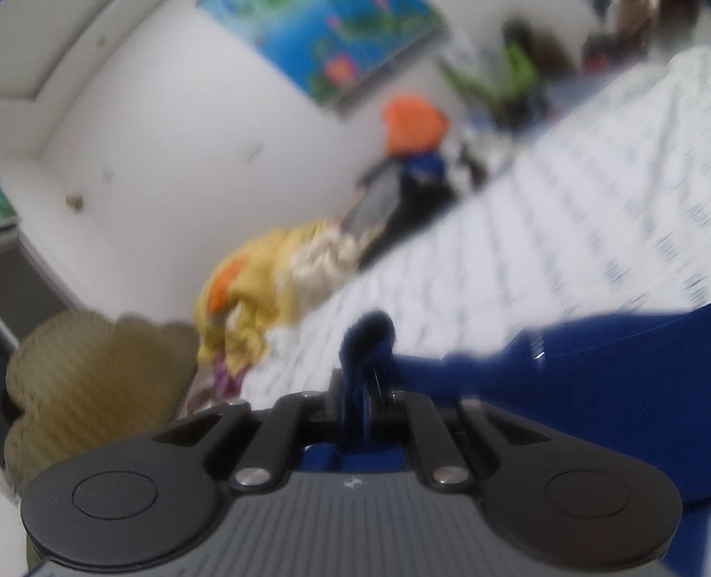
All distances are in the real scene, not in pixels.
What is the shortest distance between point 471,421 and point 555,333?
25.2 cm

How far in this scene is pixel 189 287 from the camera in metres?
2.208

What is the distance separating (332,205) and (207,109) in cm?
110.4

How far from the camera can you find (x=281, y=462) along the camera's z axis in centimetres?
5.9

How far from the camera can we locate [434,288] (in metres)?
0.512

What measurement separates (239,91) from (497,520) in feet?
7.879

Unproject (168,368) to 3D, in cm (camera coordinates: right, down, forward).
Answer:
(-99.8, 41.9, 156.6)

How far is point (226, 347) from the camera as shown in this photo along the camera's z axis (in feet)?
3.265

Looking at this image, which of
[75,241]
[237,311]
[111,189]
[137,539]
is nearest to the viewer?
[137,539]

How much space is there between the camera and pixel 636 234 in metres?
0.258

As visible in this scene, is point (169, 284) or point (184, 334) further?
point (169, 284)

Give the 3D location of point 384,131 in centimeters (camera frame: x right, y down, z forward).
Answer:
(19.5, -104.4, 206.9)

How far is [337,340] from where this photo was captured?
0.637 meters

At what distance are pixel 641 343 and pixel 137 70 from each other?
112.90 inches

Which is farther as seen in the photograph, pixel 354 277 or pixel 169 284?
pixel 169 284

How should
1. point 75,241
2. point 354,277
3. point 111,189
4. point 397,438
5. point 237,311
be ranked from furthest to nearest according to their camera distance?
point 111,189
point 75,241
point 237,311
point 354,277
point 397,438

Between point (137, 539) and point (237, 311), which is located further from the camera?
point (237, 311)

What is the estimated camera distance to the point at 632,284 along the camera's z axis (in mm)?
233

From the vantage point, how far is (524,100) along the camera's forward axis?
751 mm

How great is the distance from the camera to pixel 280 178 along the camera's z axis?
2087 mm

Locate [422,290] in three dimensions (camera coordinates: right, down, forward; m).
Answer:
(0.108, 0.003, 0.534)

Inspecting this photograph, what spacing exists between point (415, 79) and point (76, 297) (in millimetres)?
2506

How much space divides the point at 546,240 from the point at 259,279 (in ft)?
2.706
